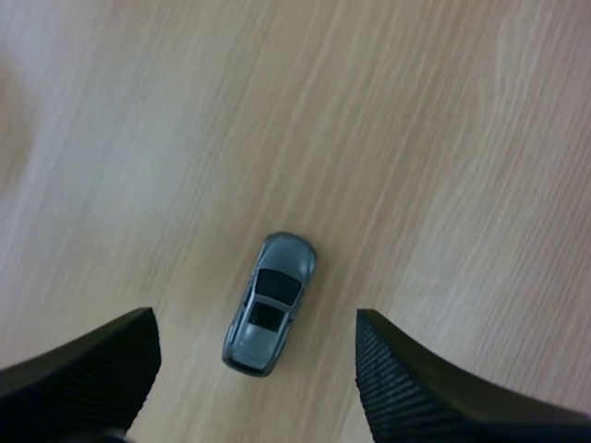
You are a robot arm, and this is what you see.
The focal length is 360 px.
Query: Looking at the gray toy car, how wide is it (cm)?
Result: roughly 2.5 cm
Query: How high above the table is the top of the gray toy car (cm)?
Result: roughly 2.2 cm
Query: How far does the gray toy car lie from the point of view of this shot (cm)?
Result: roughly 15.7 cm
